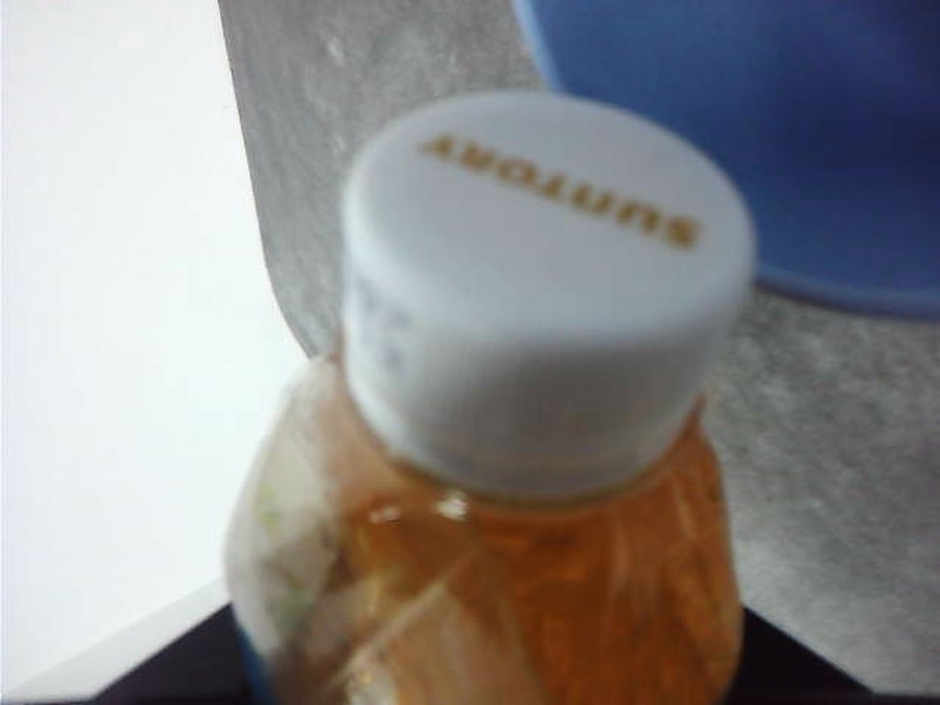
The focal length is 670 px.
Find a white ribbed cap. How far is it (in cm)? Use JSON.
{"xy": [550, 253], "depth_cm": 16.0}
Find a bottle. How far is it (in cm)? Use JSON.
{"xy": [494, 492], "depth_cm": 18.5}
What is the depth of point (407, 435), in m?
0.191
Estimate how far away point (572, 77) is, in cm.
7.7
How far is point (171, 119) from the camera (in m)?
0.577
